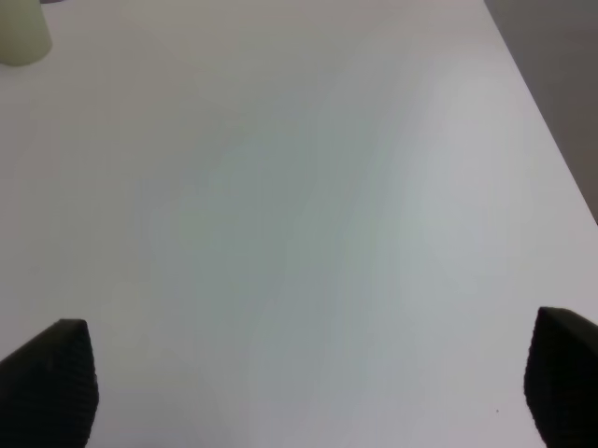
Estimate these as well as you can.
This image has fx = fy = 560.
pixel column 398, row 234 depth estimate (centimetres): 41.0
pixel column 121, row 89 range from camera (centimetres): 50.7
pixel column 168, row 217 range from camera (centimetres): 41.6
nearest pick (pixel column 135, row 319, pixel column 335, row 21): pixel column 135, row 319
estimated depth of pixel column 483, row 352 (centimetres): 35.5
pixel column 391, row 373 camera depth (centimetres): 34.4
